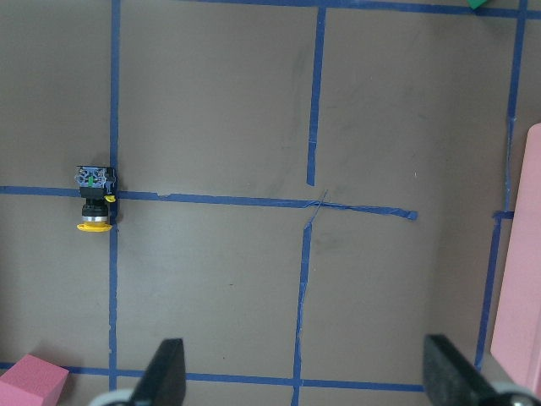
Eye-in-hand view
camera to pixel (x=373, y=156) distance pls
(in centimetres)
roughly 47.6 cm
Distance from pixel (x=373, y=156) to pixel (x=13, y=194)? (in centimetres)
roughly 44.6 cm
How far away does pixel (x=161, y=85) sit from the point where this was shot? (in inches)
roughly 18.4 in
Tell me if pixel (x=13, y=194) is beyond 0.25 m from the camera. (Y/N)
Y
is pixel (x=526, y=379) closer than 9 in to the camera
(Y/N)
N
